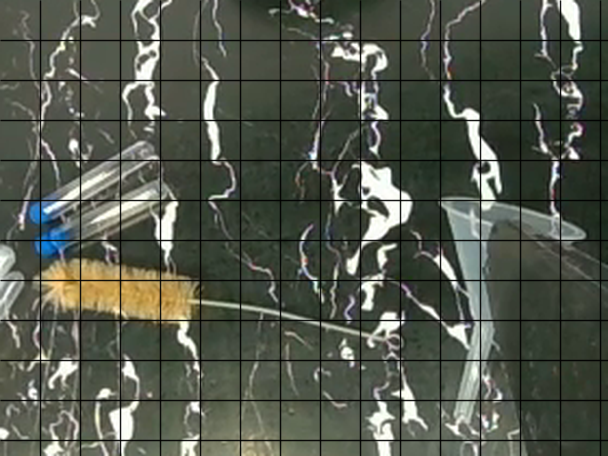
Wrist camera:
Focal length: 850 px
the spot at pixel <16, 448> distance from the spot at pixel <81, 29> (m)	0.254
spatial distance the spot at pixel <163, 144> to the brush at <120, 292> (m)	0.088
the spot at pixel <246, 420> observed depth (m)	0.452
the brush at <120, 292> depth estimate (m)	0.466
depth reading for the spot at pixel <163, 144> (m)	0.489
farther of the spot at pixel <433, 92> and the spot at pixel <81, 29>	spot at pixel <81, 29>
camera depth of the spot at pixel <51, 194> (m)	0.511
